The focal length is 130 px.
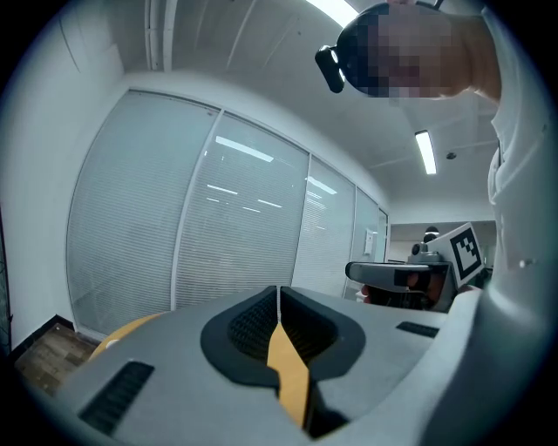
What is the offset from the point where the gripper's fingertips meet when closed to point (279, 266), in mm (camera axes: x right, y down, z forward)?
(-8, 396, 1179)

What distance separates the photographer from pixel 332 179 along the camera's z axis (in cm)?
177.1

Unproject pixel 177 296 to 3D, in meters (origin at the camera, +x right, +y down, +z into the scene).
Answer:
(-0.809, 0.589, 0.807)

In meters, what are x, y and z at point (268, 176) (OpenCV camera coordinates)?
(-0.112, -0.458, 1.253)

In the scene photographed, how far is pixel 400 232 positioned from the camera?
9.984 ft

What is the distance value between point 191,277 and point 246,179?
95.6 centimetres

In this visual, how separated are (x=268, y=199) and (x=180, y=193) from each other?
2.495 ft

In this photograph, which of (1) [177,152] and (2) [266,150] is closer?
(1) [177,152]

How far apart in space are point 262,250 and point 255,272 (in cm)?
21.5

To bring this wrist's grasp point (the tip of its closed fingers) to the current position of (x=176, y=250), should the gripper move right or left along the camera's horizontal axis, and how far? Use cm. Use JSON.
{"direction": "left", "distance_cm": 77.8}

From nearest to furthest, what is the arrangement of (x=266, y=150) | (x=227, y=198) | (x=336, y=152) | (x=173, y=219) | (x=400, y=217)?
1. (x=173, y=219)
2. (x=227, y=198)
3. (x=266, y=150)
4. (x=336, y=152)
5. (x=400, y=217)

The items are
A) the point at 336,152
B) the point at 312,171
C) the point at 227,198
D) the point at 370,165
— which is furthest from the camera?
the point at 370,165

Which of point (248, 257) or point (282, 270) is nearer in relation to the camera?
point (248, 257)

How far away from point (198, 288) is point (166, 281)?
25.4 cm

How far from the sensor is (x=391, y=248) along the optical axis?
3.170 meters

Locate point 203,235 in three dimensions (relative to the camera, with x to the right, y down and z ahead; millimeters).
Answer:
(-598, 103, 951)

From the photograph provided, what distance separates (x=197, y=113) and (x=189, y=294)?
159.9 centimetres

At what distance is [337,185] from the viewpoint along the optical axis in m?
1.828

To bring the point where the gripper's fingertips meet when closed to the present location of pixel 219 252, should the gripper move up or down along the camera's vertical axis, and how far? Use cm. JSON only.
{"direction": "down", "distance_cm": 18.9}

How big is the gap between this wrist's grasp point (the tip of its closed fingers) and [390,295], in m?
0.153

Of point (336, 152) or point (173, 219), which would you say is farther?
point (336, 152)

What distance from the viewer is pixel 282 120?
1368 millimetres

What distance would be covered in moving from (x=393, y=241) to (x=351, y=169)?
2.810 meters

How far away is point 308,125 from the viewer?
5.203ft

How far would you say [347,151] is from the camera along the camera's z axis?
2.058 m

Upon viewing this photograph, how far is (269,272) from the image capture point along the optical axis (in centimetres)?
123.3

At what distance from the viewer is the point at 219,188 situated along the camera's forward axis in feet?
3.342
